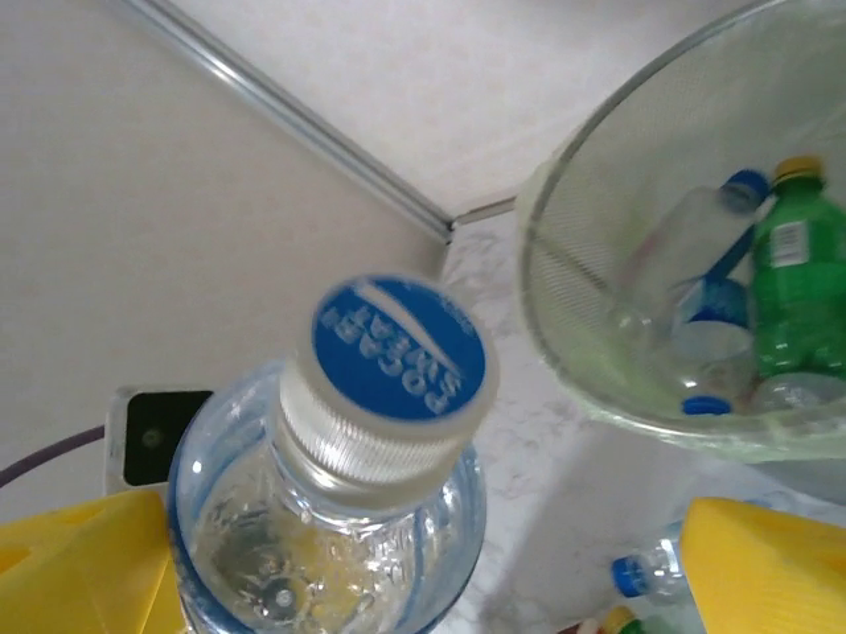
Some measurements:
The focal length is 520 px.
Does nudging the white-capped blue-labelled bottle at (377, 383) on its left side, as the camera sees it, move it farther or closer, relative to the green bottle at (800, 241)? Closer
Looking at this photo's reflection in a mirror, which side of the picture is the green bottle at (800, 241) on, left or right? Left
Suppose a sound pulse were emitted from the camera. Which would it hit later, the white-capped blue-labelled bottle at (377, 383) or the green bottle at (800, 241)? The green bottle
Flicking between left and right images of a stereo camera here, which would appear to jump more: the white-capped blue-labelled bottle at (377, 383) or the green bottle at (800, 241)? The white-capped blue-labelled bottle
